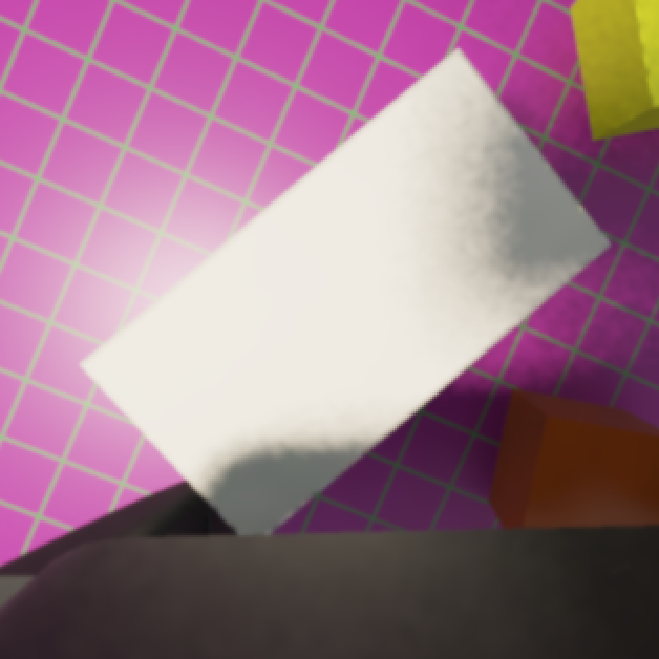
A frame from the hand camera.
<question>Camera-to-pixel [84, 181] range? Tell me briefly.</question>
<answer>I'd estimate 14.9 centimeters.</answer>
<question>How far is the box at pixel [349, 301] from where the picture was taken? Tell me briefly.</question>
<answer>I'd say 9.8 centimeters.</answer>
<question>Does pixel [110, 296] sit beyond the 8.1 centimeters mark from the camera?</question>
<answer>Yes.</answer>
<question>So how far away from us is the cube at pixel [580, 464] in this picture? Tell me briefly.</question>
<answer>Somewhere near 12.0 centimeters.</answer>
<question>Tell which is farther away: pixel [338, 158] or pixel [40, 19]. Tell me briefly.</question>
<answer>Pixel [40, 19] is farther.</answer>
